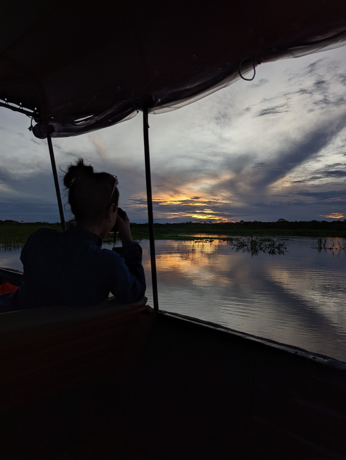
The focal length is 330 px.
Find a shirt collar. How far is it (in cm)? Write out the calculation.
Pixel: (84, 234)
Edge pixels: (68, 227), (101, 241)
Apparent size = √((101 - 68)² + (241 - 227)²) = 36 px
Physical size ≈ 13.7 cm
Depth = focal length · physical size / apparent size = 330 · 13.7 / 36 = 125.6 cm
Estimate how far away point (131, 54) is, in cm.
184.3
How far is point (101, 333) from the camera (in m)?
1.29
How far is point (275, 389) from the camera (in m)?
1.30
